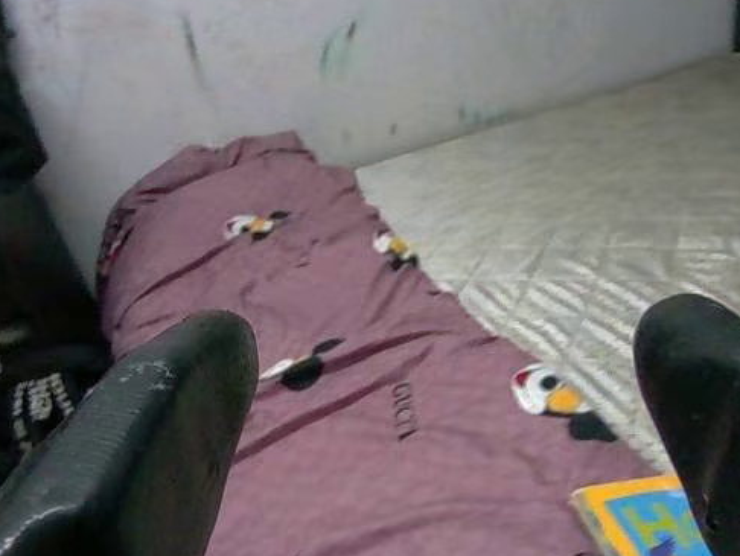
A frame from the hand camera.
Between the surface at x=125, y=241 and the surface at x=571, y=460, the one more in the foreground is the surface at x=571, y=460.
Between the surface at x=599, y=343 and the surface at x=201, y=447, the lens is nearest to the surface at x=201, y=447.
Measured from the camera, the surface at x=547, y=284 is 863 mm away.
The surface at x=471, y=348 appears at a camera distance of 731 mm.
The camera sees the surface at x=322, y=279 at a depth of 958 mm.
